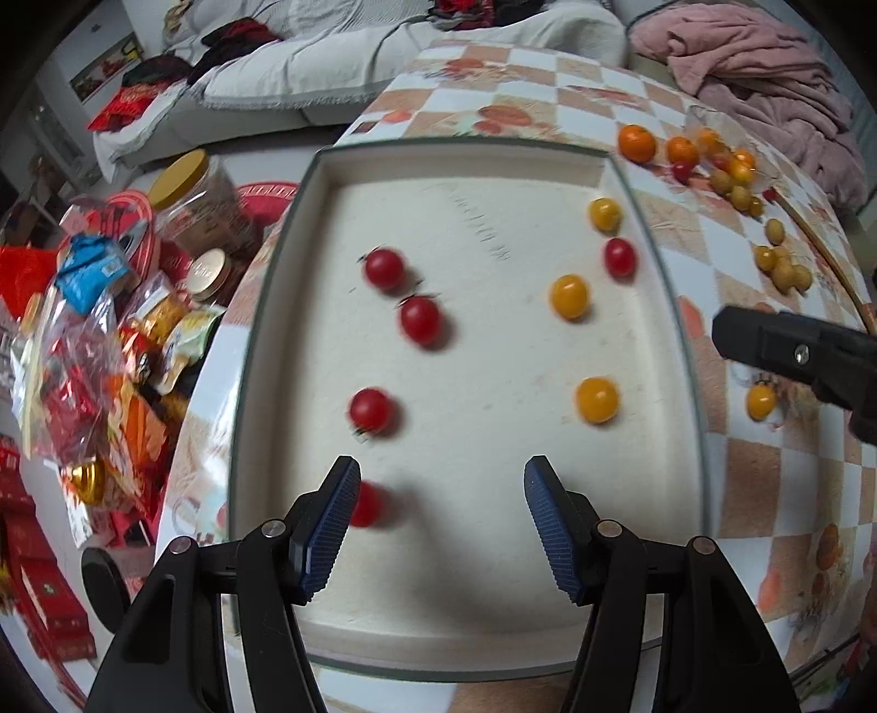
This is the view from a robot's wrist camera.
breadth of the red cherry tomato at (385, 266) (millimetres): 21
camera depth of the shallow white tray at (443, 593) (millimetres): 129
